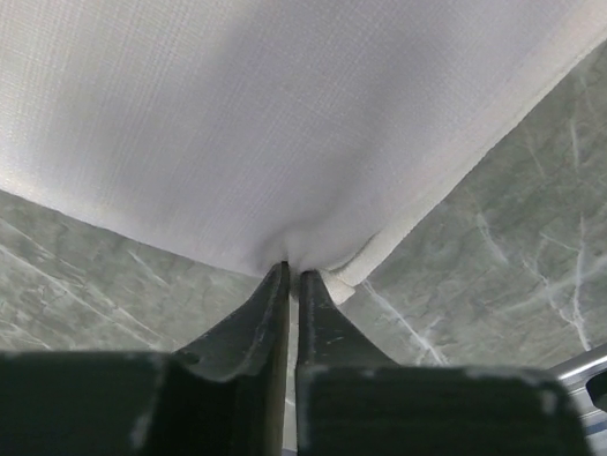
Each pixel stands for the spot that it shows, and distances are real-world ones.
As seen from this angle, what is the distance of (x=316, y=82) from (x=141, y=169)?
0.181 ft

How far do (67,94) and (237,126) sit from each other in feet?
0.137

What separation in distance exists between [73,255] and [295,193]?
8.2 cm

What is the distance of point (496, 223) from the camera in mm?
139

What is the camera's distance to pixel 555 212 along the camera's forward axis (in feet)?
0.444

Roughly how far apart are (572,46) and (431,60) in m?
0.032

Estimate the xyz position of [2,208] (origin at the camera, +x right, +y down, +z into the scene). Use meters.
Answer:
(-0.092, -0.006, 0.139)

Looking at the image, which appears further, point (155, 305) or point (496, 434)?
point (155, 305)

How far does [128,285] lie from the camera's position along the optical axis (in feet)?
0.541

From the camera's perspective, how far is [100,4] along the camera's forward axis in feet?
0.317

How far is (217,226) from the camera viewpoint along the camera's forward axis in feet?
0.459

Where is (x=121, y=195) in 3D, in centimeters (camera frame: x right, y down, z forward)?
(-5.3, -1.0, 13.4)

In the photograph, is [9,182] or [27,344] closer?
[9,182]

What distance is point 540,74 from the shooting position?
0.341 ft

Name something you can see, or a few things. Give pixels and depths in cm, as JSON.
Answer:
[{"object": "napkin", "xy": [295, 96], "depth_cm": 10.9}]

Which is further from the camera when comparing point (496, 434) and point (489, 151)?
point (489, 151)

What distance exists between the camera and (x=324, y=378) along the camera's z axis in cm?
3.3

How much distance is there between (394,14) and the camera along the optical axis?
0.095 m
